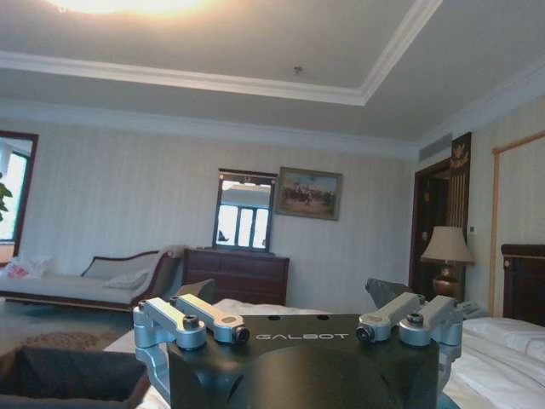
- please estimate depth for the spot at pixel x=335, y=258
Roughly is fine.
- 4.2 metres
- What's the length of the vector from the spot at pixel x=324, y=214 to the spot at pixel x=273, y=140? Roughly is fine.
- 1.1 metres
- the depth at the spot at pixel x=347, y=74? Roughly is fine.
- 3.0 metres
